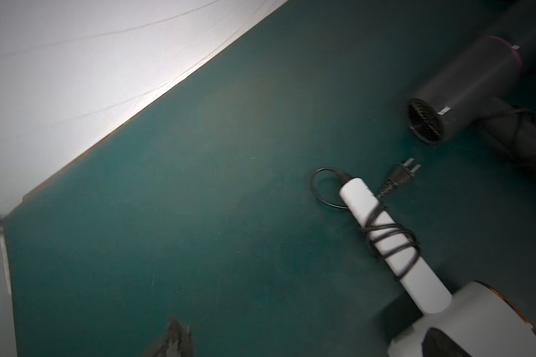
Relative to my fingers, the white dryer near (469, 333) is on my right.
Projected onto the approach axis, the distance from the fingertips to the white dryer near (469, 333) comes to 8.5 cm.
